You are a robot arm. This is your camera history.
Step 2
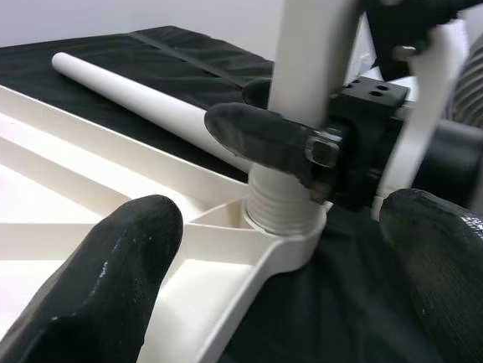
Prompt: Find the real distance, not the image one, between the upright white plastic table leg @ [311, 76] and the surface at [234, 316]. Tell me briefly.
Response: Around 118 mm.

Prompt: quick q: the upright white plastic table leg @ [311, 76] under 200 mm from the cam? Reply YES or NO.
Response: YES

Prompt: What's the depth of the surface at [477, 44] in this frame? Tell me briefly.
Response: Close to 341 mm.

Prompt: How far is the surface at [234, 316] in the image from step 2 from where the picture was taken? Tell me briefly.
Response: Maybe 162 mm.

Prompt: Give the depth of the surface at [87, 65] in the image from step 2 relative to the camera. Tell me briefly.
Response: 357 mm, roughly.

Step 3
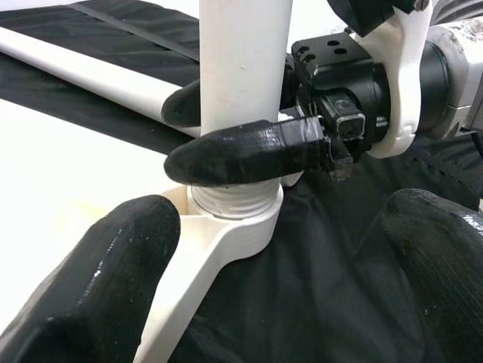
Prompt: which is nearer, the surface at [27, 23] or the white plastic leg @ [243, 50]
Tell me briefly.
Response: Going with the white plastic leg @ [243, 50].

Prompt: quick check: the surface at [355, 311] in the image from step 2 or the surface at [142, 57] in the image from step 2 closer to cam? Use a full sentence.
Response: The surface at [355, 311] in the image from step 2 is nearer the lens.

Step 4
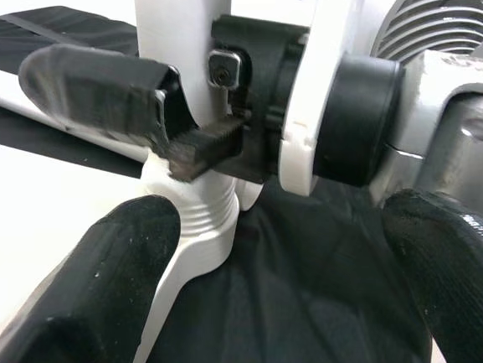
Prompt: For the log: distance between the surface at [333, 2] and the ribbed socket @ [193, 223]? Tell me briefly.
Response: It's about 117 mm.

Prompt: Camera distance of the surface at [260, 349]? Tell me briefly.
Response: The camera is 164 mm from the surface at [260, 349].

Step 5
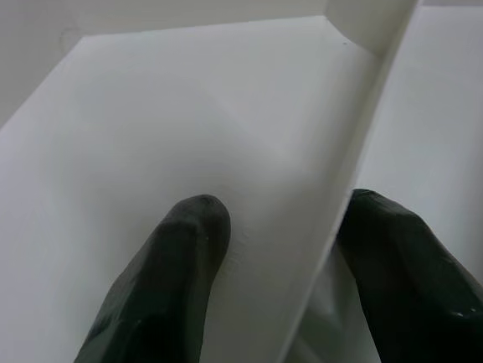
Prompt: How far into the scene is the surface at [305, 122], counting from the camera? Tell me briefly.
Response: Looks like 127 mm.

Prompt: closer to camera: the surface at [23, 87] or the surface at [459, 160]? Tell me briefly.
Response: Pretty sure it's the surface at [459, 160].

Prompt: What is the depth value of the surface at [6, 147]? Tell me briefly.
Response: 163 mm, roughly.

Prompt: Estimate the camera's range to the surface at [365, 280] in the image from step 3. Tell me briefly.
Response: 194 mm, roughly.

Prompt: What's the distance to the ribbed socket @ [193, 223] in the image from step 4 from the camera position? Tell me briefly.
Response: I'd say 173 mm.

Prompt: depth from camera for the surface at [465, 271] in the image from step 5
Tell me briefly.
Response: It's about 62 mm away.

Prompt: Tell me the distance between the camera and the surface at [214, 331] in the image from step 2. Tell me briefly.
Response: Somewhere near 150 mm.

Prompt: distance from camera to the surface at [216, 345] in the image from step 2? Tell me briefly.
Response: Maybe 152 mm.

